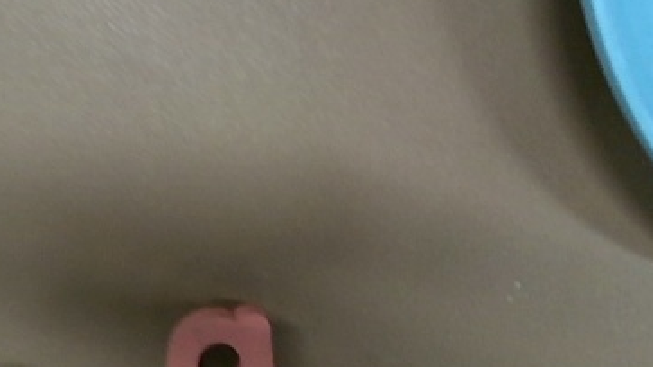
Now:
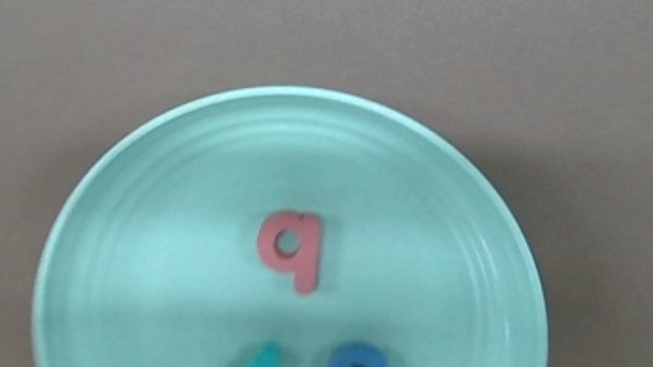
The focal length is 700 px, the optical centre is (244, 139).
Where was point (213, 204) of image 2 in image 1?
out of view
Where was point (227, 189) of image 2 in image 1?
out of view
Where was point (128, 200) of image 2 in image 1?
out of view
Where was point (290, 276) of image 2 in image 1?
out of view
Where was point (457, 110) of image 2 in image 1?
out of view
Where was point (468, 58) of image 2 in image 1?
out of view
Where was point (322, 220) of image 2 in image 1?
out of view
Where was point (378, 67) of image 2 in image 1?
out of view
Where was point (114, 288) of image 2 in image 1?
out of view
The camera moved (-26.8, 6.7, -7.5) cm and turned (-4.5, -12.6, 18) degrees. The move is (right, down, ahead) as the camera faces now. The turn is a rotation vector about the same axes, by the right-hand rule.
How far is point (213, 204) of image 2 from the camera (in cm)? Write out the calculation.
Match in image 1: out of view, so can't triangulate
Depth by eye ≈ 28.3 cm
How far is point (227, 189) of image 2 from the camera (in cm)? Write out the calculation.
Match in image 1: out of view, so can't triangulate
Depth by eye ≈ 28.1 cm
